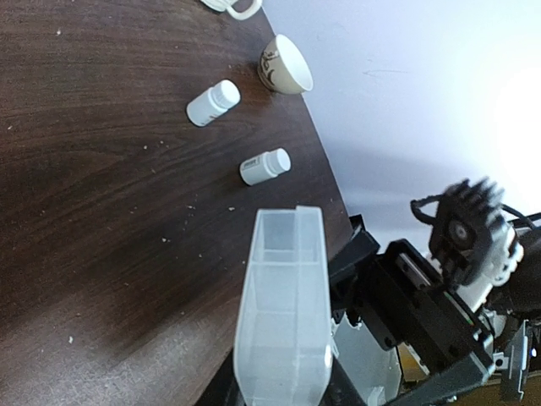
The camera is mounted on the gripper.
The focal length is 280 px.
> How far does the camera sit from the point at (141,244)?
22.4 centimetres
> How far does the camera sit from the point at (289,318)?
6.1 centimetres
> How far does the camera sit from the point at (368,322)?
20.0 centimetres
> How far does the camera sit from the point at (467,388)?
10.6 centimetres
> How far does the camera sit from the point at (218,144)?
33.9 centimetres
> How far does the camera sit from the point at (94,260)?
18.4 centimetres
> Find the distance between the point at (392,276) and the camera.
18.6 centimetres
> How far is the point at (289,318) located from the point at (392,276)?
14.8 centimetres
